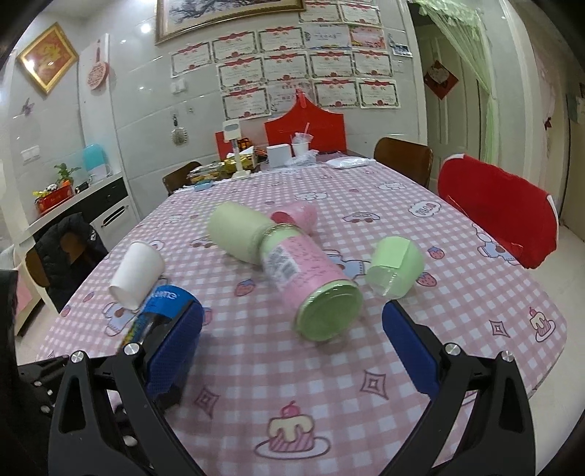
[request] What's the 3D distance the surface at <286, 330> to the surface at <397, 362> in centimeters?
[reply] 11.4
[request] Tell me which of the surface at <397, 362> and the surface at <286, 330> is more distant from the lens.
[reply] surface at <286, 330>
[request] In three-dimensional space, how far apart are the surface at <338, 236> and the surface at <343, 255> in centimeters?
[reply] 5.2
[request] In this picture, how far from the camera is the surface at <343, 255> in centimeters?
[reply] 31.7
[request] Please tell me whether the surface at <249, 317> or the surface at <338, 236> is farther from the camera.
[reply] surface at <338, 236>
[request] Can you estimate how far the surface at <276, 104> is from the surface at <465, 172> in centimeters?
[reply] 105.9
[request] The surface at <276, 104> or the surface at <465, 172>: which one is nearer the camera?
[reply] surface at <465, 172>
